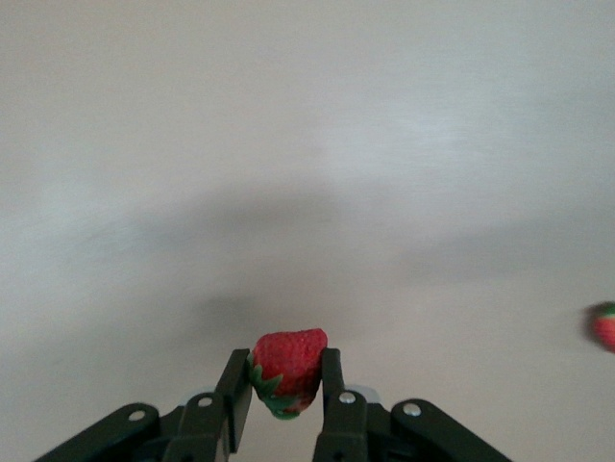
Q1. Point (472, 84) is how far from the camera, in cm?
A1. I'd say 24.9 cm.

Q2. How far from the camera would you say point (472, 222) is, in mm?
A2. I'd estimate 263 mm.

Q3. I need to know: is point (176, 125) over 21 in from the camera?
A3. No

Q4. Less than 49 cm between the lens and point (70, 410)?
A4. Yes

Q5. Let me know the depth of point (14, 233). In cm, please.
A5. Close to 28.3 cm.

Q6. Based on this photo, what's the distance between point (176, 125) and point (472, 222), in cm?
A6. Around 22.2 cm.

